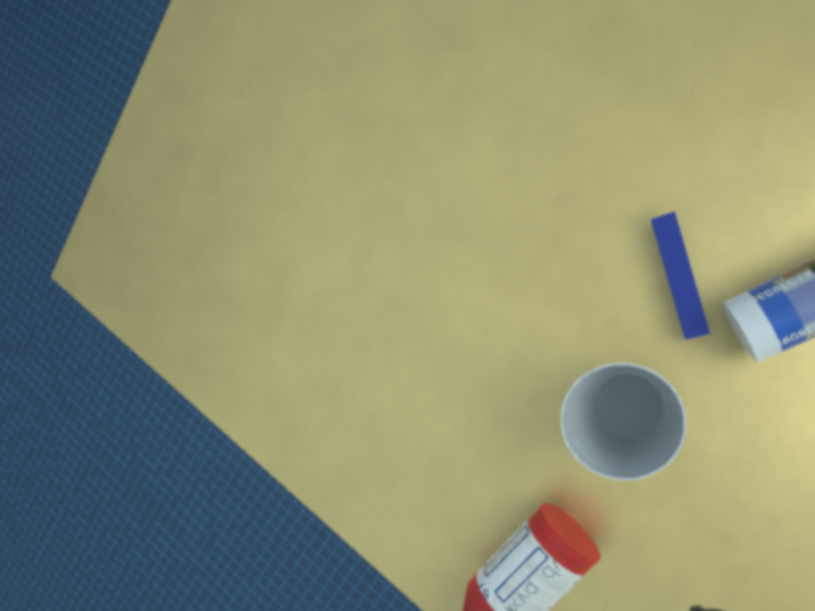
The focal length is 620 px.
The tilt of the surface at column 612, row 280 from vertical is 90 degrees.
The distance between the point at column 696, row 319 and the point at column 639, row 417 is 8.1 centimetres.
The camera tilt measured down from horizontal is 68 degrees.
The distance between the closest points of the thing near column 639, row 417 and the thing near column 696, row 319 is 3.4 centimetres.
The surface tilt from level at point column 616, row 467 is 84 degrees.
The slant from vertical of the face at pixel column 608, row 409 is 90 degrees.
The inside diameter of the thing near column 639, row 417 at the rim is 6.9 centimetres.
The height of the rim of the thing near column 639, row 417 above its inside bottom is 8.4 centimetres.
